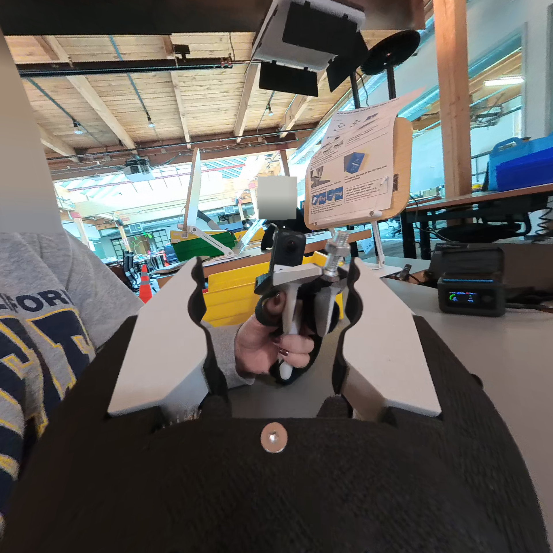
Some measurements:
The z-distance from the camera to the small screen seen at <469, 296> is 0.33 metres.
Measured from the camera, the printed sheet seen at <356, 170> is 0.63 metres away.
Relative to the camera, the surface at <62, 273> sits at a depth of 0.30 metres.
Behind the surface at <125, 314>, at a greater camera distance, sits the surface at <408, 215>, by 1.67 metres.
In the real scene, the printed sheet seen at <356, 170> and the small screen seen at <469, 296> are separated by 0.44 metres, point to point.
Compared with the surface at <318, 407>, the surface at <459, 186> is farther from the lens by 2.14 metres.
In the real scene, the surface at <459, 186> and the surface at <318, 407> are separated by 3.00 metres, point to point.
